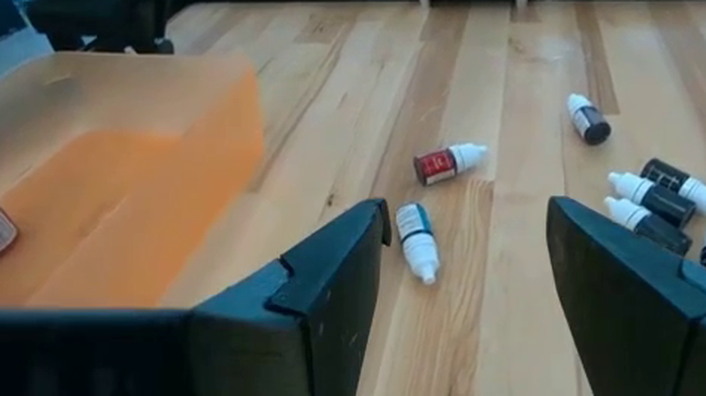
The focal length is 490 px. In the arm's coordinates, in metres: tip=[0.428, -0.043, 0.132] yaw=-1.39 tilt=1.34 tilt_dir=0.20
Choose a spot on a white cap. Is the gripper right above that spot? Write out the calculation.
White cap: at (618, 206)
Going straight down, the gripper lands: below the picture
Offset right in the picture ≈ 0.092 m
Offset up in the picture ≈ 0.123 m
Picture right, in the arm's axes = (cos(yaw), sin(yaw)) = (cos(-1.39), sin(-1.39)) = (0.180, -0.984)
Picture up, in the arm's axes = (-sin(yaw), cos(yaw)) = (0.984, 0.180)
Move = offset right · picture right + offset up · picture up = 0.092 · (0.180, -0.984) + 0.123 · (0.984, 0.180) = (0.138, -0.068) m
New position = tip + move = (0.428, -0.043) + (0.138, -0.068) = (0.566, -0.111) m
Distance to move = √(0.138² + (-0.068)²) = 0.154 m
Lined up (within 0.02 m)? 0.154 ≥ 0.02, so no
